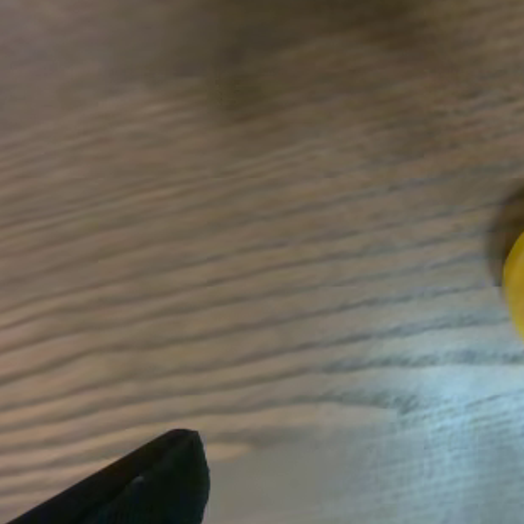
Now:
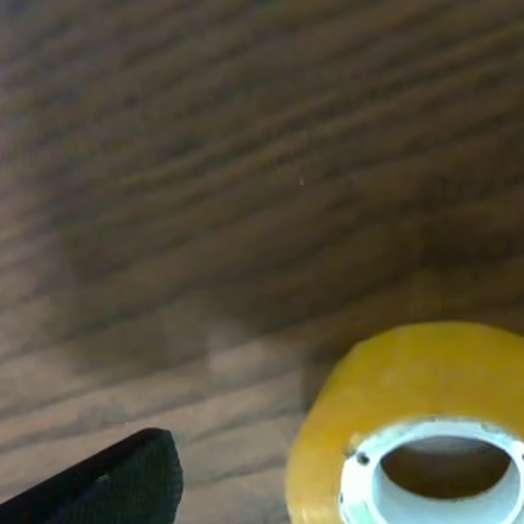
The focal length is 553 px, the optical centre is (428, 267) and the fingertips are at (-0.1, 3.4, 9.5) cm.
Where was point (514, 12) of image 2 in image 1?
out of view
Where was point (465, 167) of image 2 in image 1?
out of view
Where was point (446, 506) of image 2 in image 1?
out of view
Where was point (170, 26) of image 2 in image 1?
[480, 33]
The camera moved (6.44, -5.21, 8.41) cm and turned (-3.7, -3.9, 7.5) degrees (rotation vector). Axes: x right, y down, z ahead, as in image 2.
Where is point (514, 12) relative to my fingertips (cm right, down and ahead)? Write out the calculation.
Match in image 1: out of view, so can't triangulate
Estimated depth ≈ 9.1 cm
Right of the camera = (x - centre x) * depth / focal length = (514 - 428) * 9.1 / 553 = 1.4 cm
Down from the camera = (y - centre y) * depth / focal length = (12 - 267) * 9.1 / 553 = -4.2 cm
Offset = (right, down, depth) - fingertips = (1.4, -4.2, 9.1) - (-0.1, 3.4, 9.5) = (1.5, -7.6, -0.4) cm
Between the fingers? no
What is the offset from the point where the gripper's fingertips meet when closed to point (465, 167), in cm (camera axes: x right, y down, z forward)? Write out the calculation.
Match in image 1: out of view, so can't triangulate
Estimated depth ≈ 9.8 cm
Right of the camera = (x - centre x) * depth / focal length = (465 - 428) * 9.8 / 553 = 0.7 cm
Down from the camera = (y - centre y) * depth / focal length = (167 - 267) * 9.8 / 553 = -1.8 cm
Offset = (right, down, depth) - fingertips = (0.7, -1.8, 9.8) - (-0.1, 3.4, 9.5) = (0.8, -5.2, 0.3) cm
Between the fingers? no
